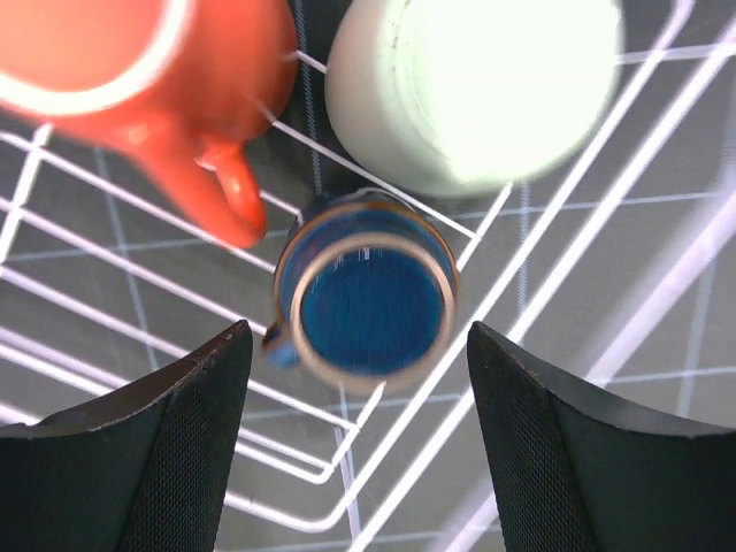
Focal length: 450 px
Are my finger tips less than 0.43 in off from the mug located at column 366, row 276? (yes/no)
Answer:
no
